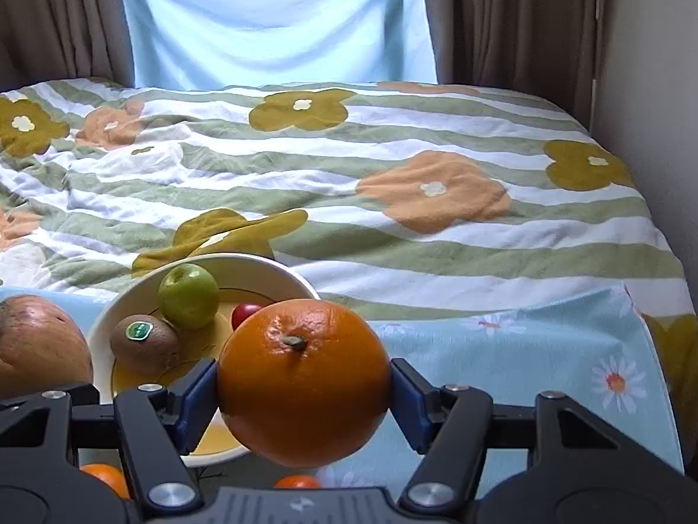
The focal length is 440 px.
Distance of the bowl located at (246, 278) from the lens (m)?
Estimated at 0.388 m.
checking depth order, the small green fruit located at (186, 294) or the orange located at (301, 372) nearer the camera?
I'd say the orange.
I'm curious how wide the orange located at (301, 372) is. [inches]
I'd say 1.9 in.
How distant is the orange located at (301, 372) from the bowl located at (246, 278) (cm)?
Around 27.8 cm.
